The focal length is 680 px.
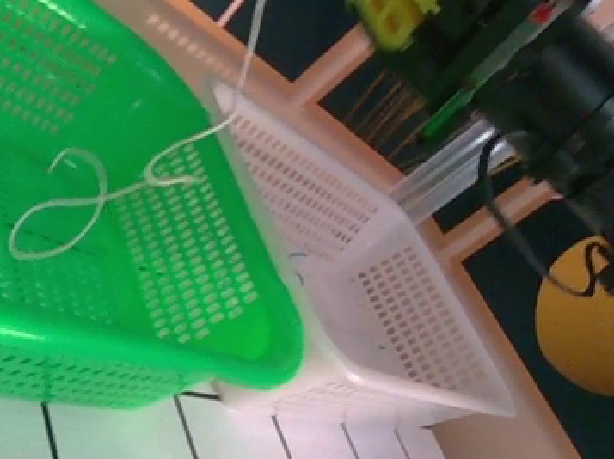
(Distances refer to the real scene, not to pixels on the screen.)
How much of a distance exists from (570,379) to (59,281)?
0.563m

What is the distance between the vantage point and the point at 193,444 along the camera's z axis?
39.5cm

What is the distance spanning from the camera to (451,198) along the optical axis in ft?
2.841

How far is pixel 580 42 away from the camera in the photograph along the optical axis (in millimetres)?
276

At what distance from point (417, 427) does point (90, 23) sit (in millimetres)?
488

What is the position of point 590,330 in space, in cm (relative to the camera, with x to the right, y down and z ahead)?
(30.7, 11.0, 73.5)

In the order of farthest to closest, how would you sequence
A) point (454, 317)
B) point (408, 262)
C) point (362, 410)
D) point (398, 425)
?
point (408, 262), point (454, 317), point (398, 425), point (362, 410)

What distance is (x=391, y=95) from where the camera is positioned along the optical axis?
0.745m

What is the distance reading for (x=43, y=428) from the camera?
315 mm

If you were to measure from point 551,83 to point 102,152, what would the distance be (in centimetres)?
30.3

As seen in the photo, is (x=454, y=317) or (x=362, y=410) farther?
(x=454, y=317)

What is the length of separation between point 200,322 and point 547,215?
53.2cm

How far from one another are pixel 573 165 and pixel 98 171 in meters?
0.310

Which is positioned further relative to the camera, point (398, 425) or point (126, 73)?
point (398, 425)

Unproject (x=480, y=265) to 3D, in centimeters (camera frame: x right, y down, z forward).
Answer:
(20.9, 4.5, 82.7)

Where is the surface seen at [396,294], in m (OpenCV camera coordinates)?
(0.094, 0.070, 0.718)

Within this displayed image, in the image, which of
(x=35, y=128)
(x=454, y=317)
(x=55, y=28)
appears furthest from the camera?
(x=454, y=317)

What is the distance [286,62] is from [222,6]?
0.094 meters

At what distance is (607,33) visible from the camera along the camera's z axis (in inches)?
31.19

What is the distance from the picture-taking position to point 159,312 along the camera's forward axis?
0.413 metres

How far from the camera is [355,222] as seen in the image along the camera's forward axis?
2.354 ft

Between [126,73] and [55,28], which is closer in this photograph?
[55,28]

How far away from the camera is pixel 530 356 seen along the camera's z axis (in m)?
0.758
